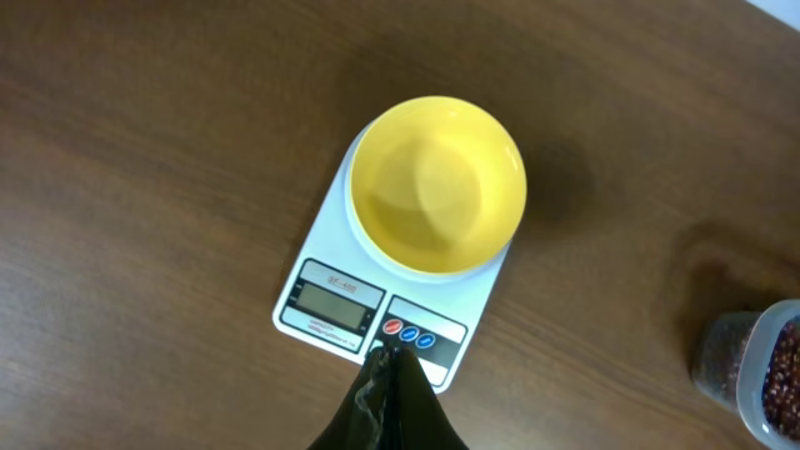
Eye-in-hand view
For a two-finger grasp, how wide is the pale-yellow bowl (centimeters)? Digits only. 12.0
Distance of the white scale from the lens (centimeters)? Digits only. 31.6
Straight-line distance, the pale-yellow bowl @ (436, 188) to the white scale @ (328, 270) (centimeters)? Digits only. 10.6
Tell me the distance from the viewpoint to the pale-yellow bowl. Measure in centimeters. Digits only. 31.2
What is the depth value of the red button (centimeters)? Digits only. 32.3
